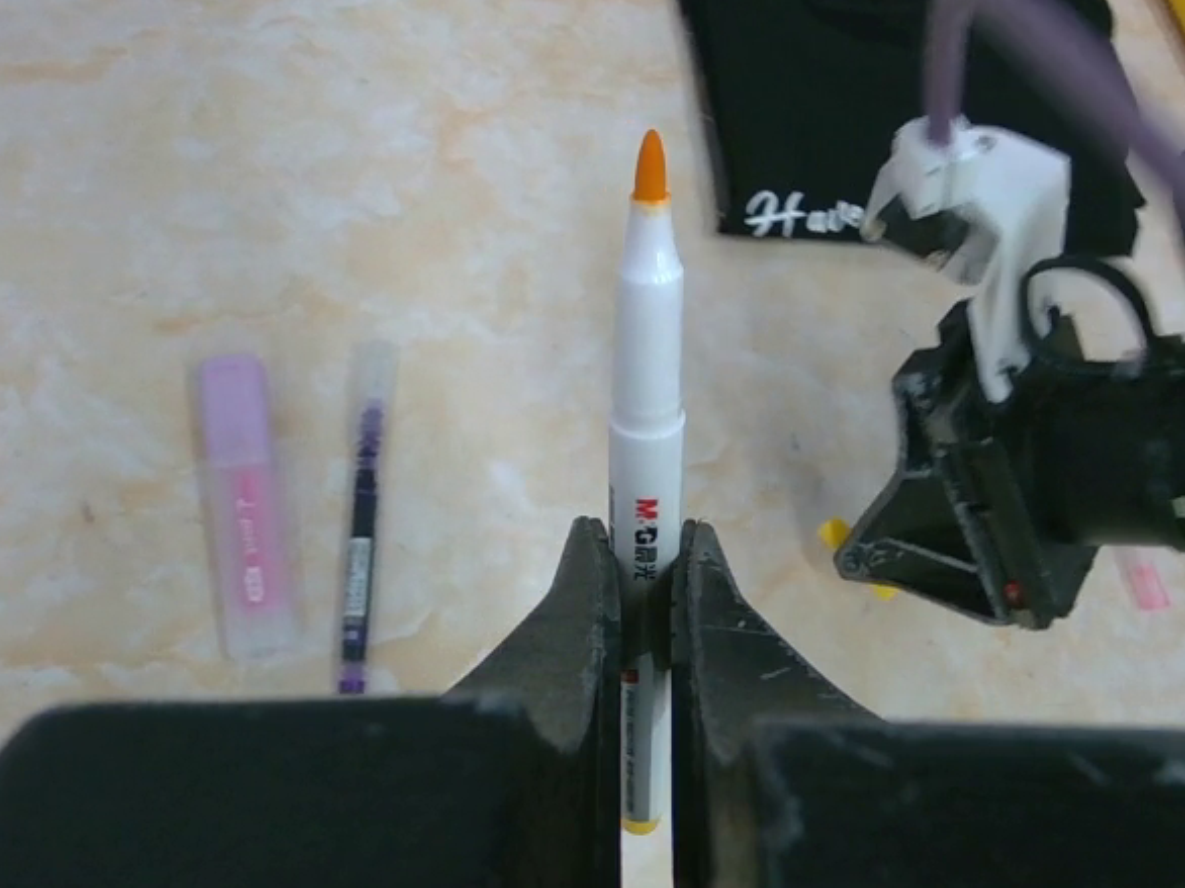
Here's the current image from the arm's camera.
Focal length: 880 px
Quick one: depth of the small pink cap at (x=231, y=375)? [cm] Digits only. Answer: 33.5
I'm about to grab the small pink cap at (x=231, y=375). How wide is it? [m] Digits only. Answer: 0.024
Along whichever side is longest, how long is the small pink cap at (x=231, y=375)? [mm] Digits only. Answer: 43
